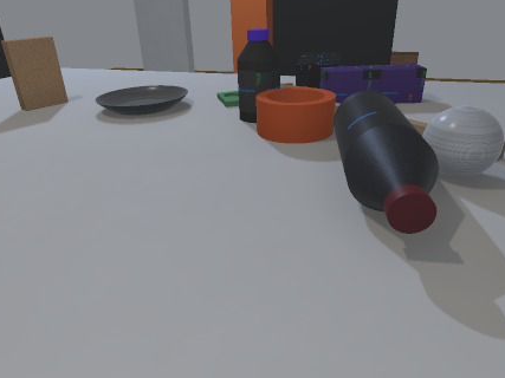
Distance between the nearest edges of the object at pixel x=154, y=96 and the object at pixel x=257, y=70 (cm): 11.2
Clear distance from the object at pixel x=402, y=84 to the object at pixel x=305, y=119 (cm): 8.9
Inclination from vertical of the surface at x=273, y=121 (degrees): 0
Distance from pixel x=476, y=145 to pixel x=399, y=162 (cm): 10.9
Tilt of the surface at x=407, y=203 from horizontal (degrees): 90
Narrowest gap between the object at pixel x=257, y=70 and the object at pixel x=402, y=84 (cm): 8.7
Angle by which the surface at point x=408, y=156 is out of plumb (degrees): 61
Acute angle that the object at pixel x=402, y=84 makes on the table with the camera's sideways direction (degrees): 2
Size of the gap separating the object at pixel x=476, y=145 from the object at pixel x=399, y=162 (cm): 1.0
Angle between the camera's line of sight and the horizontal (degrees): 26
